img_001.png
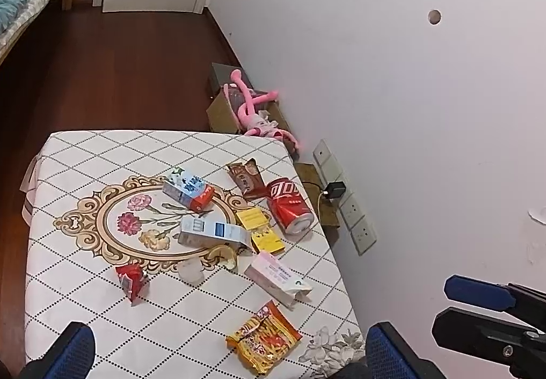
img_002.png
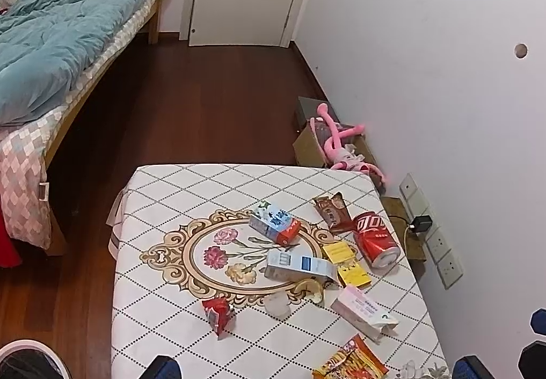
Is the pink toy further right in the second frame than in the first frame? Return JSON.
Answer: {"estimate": "yes"}
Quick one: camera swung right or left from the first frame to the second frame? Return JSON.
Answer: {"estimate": "left"}
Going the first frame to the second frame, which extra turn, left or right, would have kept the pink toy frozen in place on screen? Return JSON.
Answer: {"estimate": "right"}
